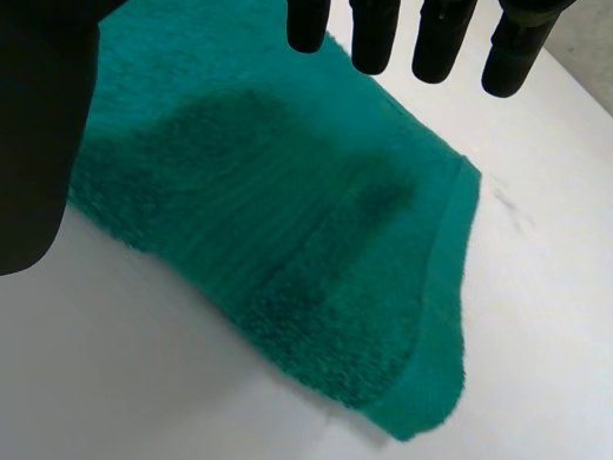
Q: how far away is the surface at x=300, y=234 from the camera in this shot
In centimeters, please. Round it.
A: 19 centimeters
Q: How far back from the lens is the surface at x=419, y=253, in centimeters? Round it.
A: 23 centimeters
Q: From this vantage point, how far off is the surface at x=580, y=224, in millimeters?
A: 352 millimeters
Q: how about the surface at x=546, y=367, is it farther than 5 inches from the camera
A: yes
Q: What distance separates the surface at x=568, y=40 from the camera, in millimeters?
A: 576 millimeters
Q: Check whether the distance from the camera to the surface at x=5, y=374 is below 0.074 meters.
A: no
